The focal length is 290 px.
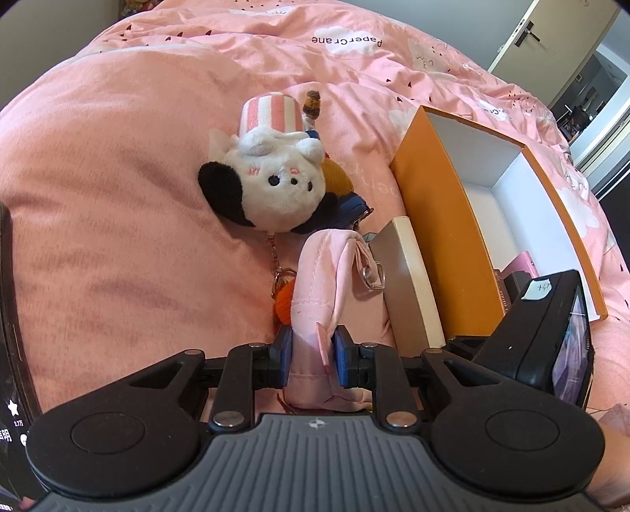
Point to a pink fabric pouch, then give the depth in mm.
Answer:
[327, 284], 158 mm

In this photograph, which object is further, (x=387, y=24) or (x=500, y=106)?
(x=500, y=106)

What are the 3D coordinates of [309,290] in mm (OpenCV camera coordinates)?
(-4, 14, 156)

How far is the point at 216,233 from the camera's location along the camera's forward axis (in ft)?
0.629

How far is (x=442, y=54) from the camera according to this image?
0.773 m

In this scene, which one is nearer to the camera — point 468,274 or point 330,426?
point 330,426

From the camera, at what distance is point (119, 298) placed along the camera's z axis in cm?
10.3

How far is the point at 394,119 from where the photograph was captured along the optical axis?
0.408 meters

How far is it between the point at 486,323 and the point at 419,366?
0.162 m

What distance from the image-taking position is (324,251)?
0.557 ft

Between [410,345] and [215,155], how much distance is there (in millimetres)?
233

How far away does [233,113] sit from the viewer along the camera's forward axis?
0.244 m

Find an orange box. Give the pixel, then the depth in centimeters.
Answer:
(441,221), 28.0 centimeters

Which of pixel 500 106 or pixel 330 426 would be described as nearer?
pixel 330 426

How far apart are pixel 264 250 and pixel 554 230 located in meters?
0.390

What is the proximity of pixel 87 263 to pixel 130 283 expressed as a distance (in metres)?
0.023

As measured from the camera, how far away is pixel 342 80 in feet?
1.466

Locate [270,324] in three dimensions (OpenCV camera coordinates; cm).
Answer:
(-3.2, 4.2, 20.0)

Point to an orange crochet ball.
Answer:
(284, 303)

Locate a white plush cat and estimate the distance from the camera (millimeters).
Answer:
[276,185], 193 millimeters

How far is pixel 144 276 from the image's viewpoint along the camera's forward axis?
0.393ft
